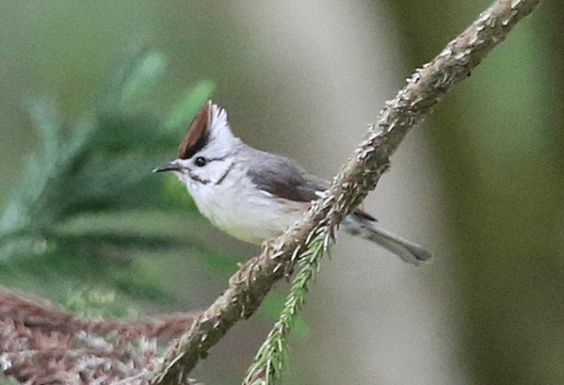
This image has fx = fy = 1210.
Q: Looking at this photo, what's the depth of the bird? [centimetres] Answer in a sentence.
A: That's 50.2 cm.
Q: The bird — how wide is it in reality? [centimetres] Tell me briefly.
A: Approximately 3.8 cm.
